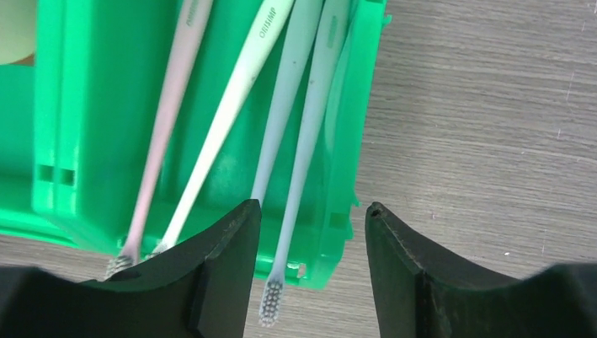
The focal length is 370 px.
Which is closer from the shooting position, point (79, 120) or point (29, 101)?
point (79, 120)

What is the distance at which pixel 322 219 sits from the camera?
0.152 meters

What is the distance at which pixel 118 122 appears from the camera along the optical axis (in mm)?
173

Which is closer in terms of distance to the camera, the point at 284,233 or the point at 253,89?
the point at 284,233

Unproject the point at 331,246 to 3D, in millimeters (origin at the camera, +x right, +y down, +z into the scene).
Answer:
(14, 32, 151)

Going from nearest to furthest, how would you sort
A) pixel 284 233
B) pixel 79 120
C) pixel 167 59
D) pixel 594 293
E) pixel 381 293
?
pixel 594 293 → pixel 381 293 → pixel 79 120 → pixel 284 233 → pixel 167 59

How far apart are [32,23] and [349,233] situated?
16.9cm

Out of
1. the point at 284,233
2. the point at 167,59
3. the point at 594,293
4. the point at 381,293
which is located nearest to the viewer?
the point at 594,293

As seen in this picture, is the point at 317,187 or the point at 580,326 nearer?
the point at 580,326

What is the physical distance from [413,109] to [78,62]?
0.169 metres

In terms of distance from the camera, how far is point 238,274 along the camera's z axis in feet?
0.354

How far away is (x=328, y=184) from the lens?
0.148 m

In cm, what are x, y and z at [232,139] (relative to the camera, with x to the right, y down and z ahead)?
(-3.9, -1.8, 22.2)

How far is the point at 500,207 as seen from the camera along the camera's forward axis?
22.0cm

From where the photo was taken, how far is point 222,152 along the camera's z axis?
0.224 m

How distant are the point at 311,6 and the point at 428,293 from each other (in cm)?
16.8

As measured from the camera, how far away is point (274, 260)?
7.30 inches

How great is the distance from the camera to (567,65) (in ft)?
0.663

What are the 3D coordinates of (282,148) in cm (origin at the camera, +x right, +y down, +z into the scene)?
(-0.9, -1.2, 21.8)

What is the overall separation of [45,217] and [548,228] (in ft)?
0.893

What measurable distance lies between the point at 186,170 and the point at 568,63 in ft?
0.777

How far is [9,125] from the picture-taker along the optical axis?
230mm
